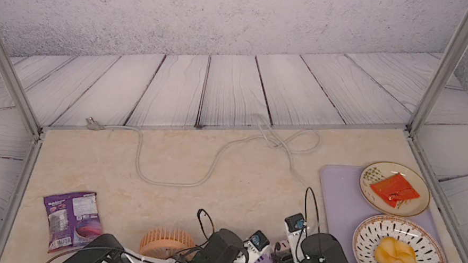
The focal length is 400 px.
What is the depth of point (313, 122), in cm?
124.9
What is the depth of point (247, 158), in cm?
116.7
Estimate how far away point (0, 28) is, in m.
1.01
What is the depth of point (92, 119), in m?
1.25
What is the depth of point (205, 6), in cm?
97.4
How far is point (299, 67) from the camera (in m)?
1.11
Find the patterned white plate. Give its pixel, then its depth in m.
(376, 228), 0.983 m
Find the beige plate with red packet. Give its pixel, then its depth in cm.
(393, 187), 106.4 cm
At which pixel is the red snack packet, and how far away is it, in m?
(394, 189), 1.052 m
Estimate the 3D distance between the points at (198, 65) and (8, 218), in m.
0.66
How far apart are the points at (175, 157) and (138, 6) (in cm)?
41.9
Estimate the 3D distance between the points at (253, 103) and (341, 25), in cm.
32.3
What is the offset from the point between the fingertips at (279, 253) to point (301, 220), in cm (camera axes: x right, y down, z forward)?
2.2, -9.2, -11.9
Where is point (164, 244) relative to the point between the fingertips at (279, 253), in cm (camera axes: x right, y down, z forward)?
-25.1, -3.3, -5.4
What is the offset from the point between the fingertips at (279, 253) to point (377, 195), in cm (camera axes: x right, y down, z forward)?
29.0, -11.4, 16.0
